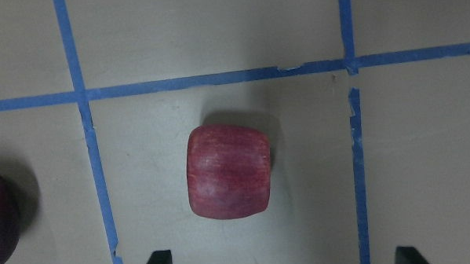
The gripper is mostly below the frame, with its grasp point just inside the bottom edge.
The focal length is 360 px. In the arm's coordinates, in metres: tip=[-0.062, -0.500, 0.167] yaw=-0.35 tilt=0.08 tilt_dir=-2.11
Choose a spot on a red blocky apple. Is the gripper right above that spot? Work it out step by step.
Red blocky apple: at (227, 155)
Going straight down, the gripper lands at: (272, 171)
Gap right in the picture ~ -0.033 m
Gap up in the picture ~ 0.015 m
Picture right, in the arm's axes = (cos(yaw), sin(yaw)) = (cos(-0.35), sin(-0.35)) = (0.939, -0.343)
Picture up, in the arm's axes = (-sin(yaw), cos(yaw)) = (0.343, 0.939)
Move = gap right * picture right + gap up * picture up = -0.033 * (0.939, -0.343) + 0.015 * (0.343, 0.939) = (-0.026, 0.025) m
Target = tip + move = (-0.062, -0.500) + (-0.026, 0.025) = (-0.088, -0.475) m
Distance to move = sqrt((-0.026)**2 + 0.025**2) = 0.036 m
Lined up (within 0.02 m)? 0.036 >= 0.02, so no
